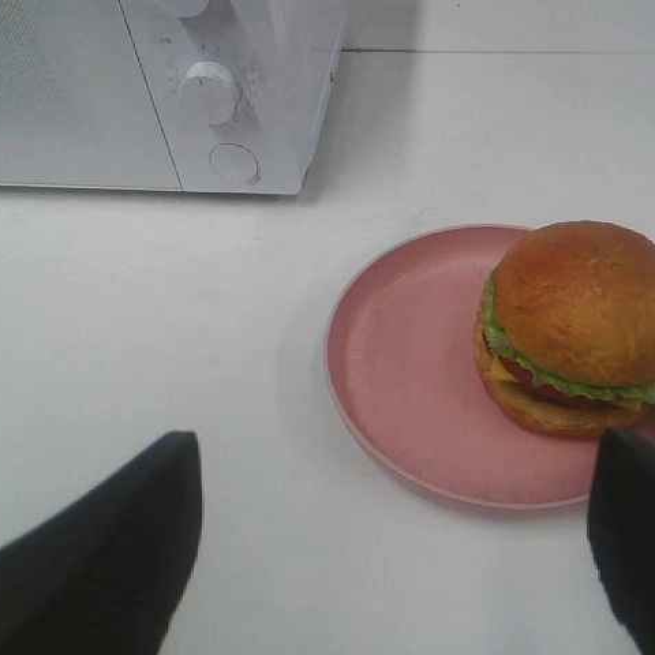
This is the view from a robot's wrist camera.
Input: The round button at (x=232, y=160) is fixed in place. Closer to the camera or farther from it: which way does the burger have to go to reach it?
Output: farther
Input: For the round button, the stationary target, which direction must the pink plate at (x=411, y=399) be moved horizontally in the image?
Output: left
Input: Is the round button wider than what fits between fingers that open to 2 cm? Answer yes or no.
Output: yes
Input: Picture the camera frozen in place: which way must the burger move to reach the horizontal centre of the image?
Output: left
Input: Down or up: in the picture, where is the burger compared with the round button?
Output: down
